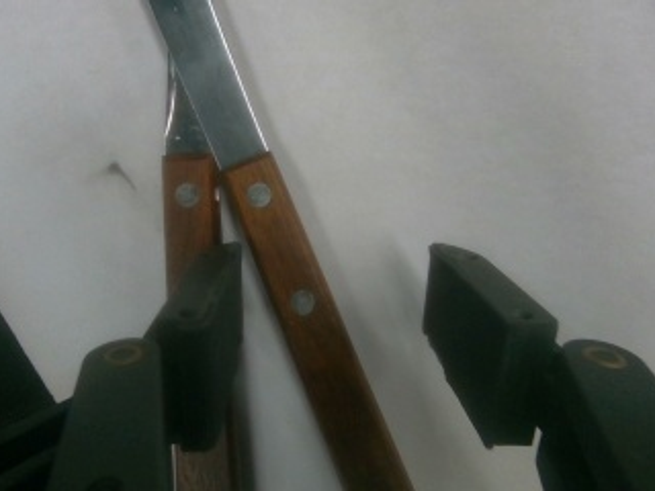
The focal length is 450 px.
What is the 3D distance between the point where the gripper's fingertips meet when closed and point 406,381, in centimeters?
3.8

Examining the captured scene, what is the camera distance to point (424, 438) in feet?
0.40

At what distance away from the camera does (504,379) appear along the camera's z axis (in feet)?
0.23

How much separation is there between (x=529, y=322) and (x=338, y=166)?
6.7cm

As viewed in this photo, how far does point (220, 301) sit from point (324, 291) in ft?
0.12

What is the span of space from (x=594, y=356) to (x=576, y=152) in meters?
0.08

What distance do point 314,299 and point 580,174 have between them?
3.21 inches

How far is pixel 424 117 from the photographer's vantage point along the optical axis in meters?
0.12

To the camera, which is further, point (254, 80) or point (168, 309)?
point (254, 80)

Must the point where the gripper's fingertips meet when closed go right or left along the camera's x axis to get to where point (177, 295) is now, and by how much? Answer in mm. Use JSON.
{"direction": "left", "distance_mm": 26}

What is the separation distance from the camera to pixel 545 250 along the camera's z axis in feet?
0.41

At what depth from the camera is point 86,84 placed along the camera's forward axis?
0.376 ft

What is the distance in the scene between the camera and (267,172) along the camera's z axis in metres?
0.10

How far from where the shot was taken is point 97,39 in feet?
0.38

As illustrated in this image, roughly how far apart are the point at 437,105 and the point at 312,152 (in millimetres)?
36

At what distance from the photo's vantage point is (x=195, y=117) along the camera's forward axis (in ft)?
0.37

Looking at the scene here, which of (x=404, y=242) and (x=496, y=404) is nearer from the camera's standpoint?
(x=496, y=404)

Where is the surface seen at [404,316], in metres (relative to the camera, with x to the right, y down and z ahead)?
(0.020, 0.019, 0.122)

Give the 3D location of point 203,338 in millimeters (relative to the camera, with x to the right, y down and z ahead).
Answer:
(-19, 14, 66)

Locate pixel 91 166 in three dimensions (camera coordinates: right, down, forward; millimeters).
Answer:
(-63, -21, 114)

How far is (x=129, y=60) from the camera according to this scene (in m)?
0.12

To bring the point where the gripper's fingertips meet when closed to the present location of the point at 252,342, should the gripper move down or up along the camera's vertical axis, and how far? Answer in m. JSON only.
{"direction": "down", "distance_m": 0.019}

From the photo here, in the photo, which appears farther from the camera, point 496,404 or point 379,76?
point 379,76

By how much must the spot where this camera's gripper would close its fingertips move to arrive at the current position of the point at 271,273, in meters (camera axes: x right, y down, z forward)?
(-0.013, 0.000, -0.013)
